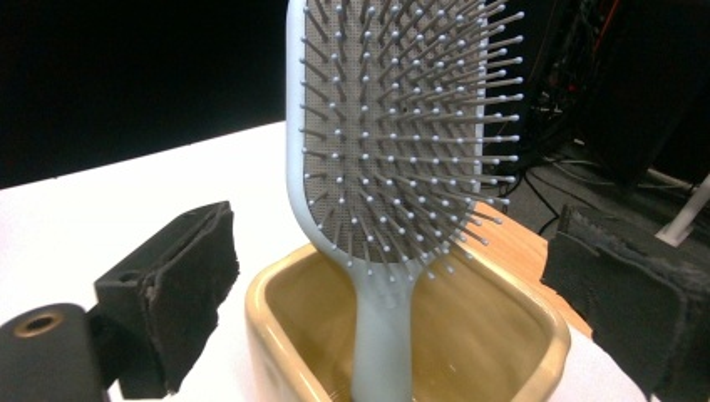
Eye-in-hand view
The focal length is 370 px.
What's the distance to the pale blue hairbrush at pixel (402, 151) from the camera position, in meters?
0.109 meters
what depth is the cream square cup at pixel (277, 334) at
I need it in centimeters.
10.4 centimeters
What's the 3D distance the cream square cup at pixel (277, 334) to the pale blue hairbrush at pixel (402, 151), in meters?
0.065 meters
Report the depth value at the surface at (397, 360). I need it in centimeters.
13.3 centimeters
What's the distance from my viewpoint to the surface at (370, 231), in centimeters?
11.3 centimeters
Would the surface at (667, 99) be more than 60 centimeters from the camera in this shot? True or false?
True
